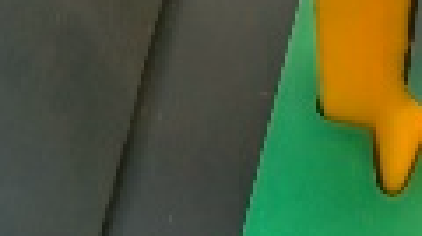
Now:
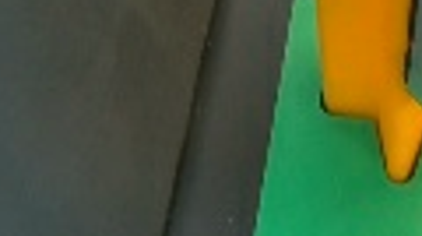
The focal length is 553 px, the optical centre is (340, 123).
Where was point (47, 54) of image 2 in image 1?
out of view
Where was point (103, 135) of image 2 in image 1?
[40, 136]
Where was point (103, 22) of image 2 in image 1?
[43, 24]
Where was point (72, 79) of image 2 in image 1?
[7, 81]
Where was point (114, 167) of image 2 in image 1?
[51, 167]
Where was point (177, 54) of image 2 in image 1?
[121, 55]
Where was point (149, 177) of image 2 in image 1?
[88, 178]
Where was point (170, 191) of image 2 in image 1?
[111, 191]
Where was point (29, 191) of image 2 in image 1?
out of view
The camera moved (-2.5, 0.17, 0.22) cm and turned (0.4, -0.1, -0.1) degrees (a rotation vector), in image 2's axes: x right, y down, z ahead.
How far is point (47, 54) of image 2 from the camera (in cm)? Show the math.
In image 1: out of view, so can't triangulate
Estimated depth ≈ 19.9 cm
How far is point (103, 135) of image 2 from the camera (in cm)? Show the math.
In image 1: (40, 136)
Lens distortion: small
With the camera's turn undone = (40, 136) rotated by (-0.4, 0.1, 0.1) degrees = (41, 139)
Shift in x = 41 - 103 = -62 px
Pixels from centre = 41 - 340 = -299 px
Depth = (focal length · move right - pixels from centre · move ahead) / shift = (553 · (-2.5) - (-299) · 0.22) / (-62) = (-1382.5 - (-65.78)) / (-62) = -1316.72 / (-62) = 21.2 cm
